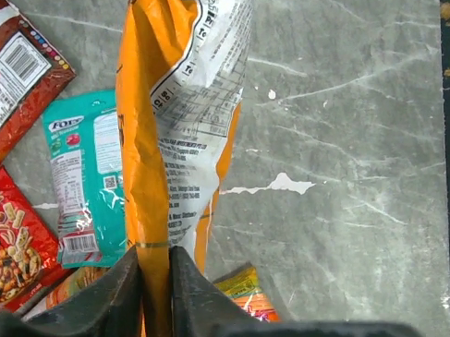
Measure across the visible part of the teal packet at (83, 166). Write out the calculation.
True span: about 17.6 cm
Endpoints: (77, 95), (93, 266)
Span in the image = sqrt((93 - 77)^2 + (266 - 95)^2) = 172 px
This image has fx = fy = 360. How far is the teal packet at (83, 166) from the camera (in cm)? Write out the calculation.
Depth = focal length * true span / span in the image = 360 * 17.6 / 172 = 36.8 cm
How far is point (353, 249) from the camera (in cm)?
31.8
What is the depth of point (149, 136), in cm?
11.1
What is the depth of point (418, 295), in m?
0.307
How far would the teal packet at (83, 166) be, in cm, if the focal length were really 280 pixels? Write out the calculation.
Depth = focal length * true span / span in the image = 280 * 17.6 / 172 = 28.7 cm
